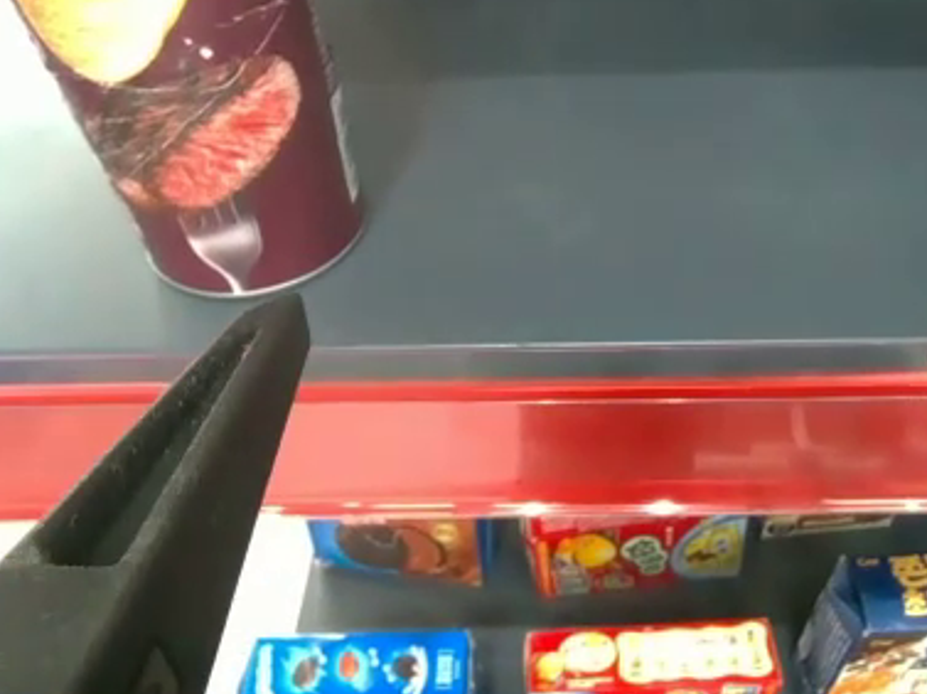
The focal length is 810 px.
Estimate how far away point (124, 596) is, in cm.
7.5
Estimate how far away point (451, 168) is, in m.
0.262
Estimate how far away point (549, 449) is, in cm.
21.4
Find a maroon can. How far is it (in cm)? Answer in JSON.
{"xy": [165, 6], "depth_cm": 17.2}
